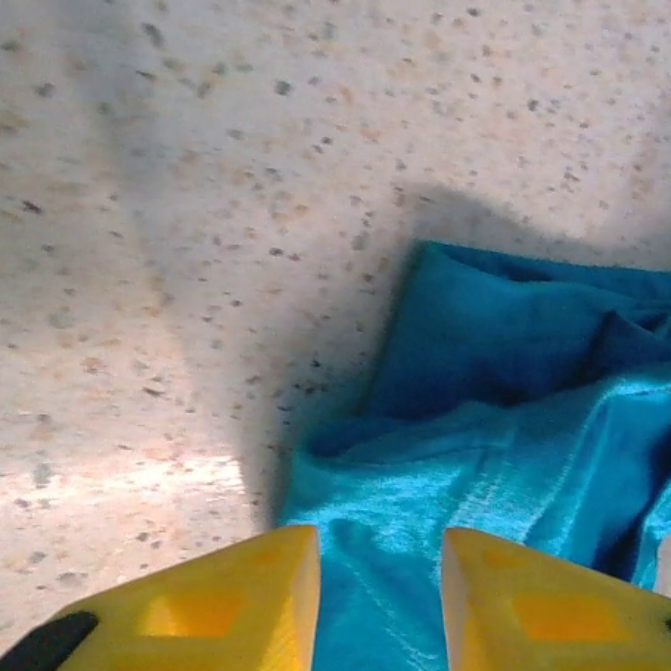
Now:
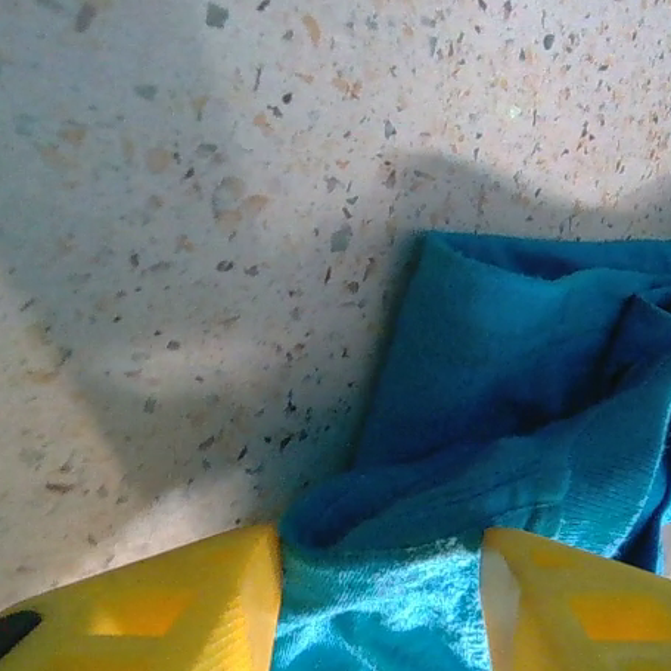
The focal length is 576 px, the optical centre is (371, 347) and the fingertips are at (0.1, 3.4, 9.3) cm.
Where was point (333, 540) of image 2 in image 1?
[332, 454]
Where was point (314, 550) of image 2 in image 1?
[319, 458]
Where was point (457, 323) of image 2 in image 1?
[447, 312]
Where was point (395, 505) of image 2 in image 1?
[380, 435]
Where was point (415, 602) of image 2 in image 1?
[395, 519]
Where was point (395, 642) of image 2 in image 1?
[383, 562]
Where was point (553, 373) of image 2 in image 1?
[536, 366]
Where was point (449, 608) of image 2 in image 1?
[423, 533]
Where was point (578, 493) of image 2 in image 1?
[521, 442]
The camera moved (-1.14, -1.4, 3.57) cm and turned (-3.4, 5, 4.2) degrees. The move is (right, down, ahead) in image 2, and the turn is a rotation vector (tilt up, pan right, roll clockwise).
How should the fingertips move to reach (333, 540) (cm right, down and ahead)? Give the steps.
In image 1: (332, 454)
Lens distortion: small
Corrected for the turn = (332, 454) rotated by (3.4, -5, -4.2) degrees = (288, 424)
Shift in y = 424 - 540 = -116 px
Pixels from centre = 424 - 347 = 77 px
Depth = (focal length * move down - pixels from centre * move ahead) / shift = (576 * (-1.4) - 77 * 3.57) / (-116) = (-806.4 - 274.89) / (-116) = -1081.29 / (-116) = 9.3 cm
Right of the camera = (x - centre x) * depth / focal length = (333 - 371) * 9.3 / 576 = -0.6 cm
Down from the camera = (y - centre y) * depth / focal length = (540 - 347) * 9.3 / 576 = 3.1 cm
Offset = (right, down, depth) - fingertips = (-0.6, 3.1, 9.3) - (0.1, 3.4, 9.3) = (-0.7, -0.3, 0.0) cm
Between the fingers? yes
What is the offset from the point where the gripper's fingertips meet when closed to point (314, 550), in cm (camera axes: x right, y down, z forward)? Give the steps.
In image 1: (319, 458)
Lens distortion: small
Corrected for the turn = (319, 458) rotated by (3.4, -5, -4.2) degrees = (276, 429)
Shift in y = 429 - 550 = -121 px
Pixels from centre = 429 - 347 = 82 px
Depth = (focal length * move down - pixels from centre * move ahead) / shift = (576 * (-1.4) - 82 * 3.57) / (-121) = (-806.4 - 292.74) / (-121) = -1099.14 / (-121) = 9.1 cm
Right of the camera = (x - centre x) * depth / focal length = (314 - 371) * 9.1 / 576 = -0.9 cm
Down from the camera = (y - centre y) * depth / focal length = (550 - 347) * 9.1 / 576 = 3.2 cm
Offset = (right, down, depth) - fingertips = (-0.9, 3.2, 9.1) - (0.1, 3.4, 9.3) = (-1.0, -0.2, -0.2) cm
Between the fingers? yes
